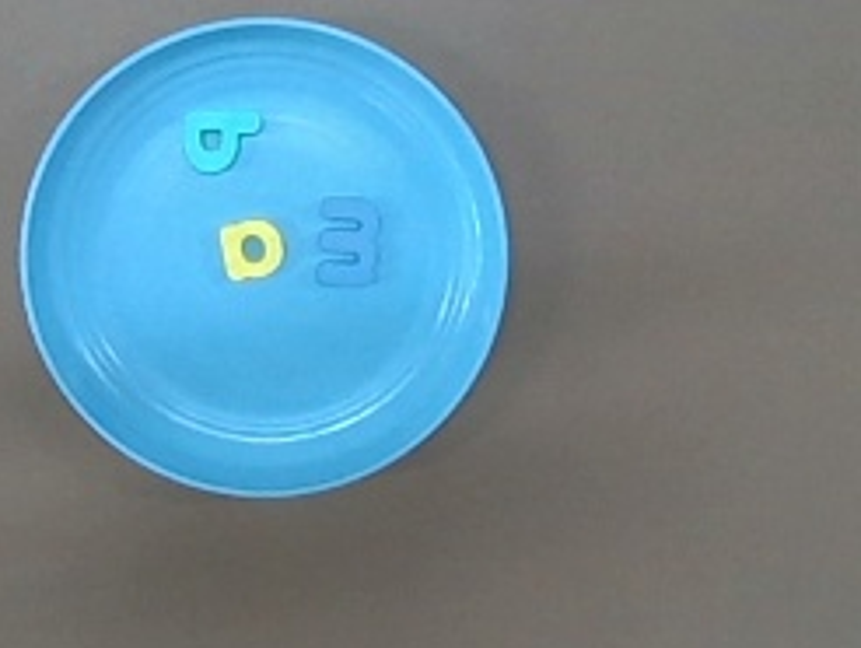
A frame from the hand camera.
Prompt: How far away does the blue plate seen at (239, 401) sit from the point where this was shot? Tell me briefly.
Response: It's about 57.6 centimetres away.

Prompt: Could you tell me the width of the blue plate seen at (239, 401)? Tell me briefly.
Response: About 19.8 centimetres.

